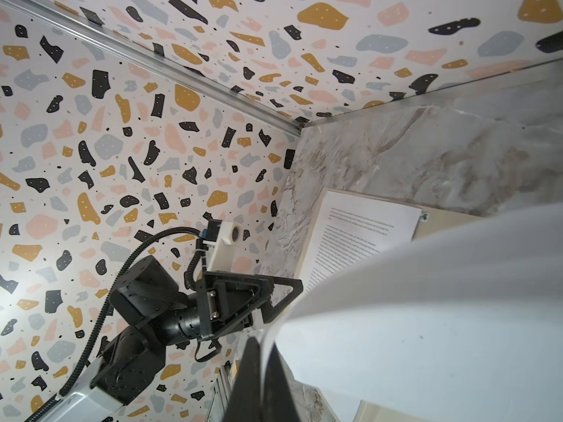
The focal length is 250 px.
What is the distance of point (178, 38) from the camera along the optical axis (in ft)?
1.459

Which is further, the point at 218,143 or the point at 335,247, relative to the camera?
the point at 218,143

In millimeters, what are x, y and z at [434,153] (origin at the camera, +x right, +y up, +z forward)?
(198, 71, 339)

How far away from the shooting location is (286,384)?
0.231ft

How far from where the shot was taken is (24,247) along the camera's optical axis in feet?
1.697

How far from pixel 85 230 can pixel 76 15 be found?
433mm

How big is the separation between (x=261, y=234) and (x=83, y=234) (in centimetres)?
46.0

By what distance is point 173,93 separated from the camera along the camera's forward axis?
1.896ft

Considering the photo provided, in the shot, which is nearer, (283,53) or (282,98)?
(283,53)

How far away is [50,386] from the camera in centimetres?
58.6

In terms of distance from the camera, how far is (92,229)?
1.862 feet

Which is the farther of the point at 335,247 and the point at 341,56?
the point at 335,247

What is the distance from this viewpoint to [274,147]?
70.8cm

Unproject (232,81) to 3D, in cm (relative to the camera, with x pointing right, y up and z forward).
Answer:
(-11.6, 28.1, 55.7)

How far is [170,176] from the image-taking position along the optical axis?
615mm

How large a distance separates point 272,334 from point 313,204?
41.7 centimetres

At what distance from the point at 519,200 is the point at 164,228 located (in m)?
0.662

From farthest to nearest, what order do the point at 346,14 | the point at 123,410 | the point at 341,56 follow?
the point at 123,410 → the point at 341,56 → the point at 346,14

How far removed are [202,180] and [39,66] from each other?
398mm

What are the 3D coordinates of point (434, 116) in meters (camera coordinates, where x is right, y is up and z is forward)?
(0.205, 0.121, 0.351)

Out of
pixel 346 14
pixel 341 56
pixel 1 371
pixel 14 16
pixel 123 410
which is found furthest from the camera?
pixel 123 410

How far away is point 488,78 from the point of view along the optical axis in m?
0.311

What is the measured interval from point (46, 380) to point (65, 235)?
36.3cm
